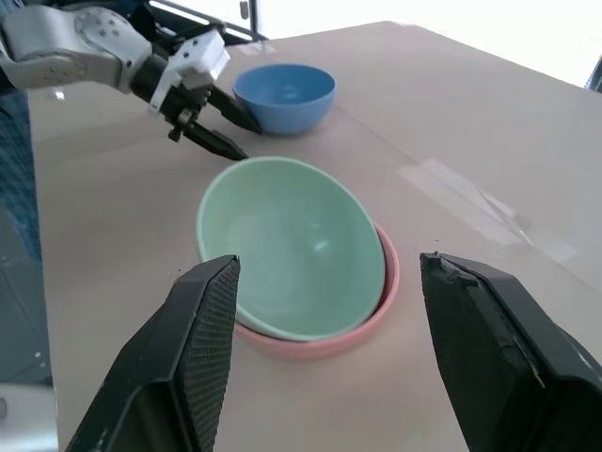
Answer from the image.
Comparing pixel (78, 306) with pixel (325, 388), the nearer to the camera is pixel (325, 388).
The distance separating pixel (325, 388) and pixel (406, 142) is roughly 34cm.
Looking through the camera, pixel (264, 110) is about 41cm away.
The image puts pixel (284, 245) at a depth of 29cm.
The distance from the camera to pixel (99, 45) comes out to 33cm.
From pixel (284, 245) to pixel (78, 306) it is 17cm.
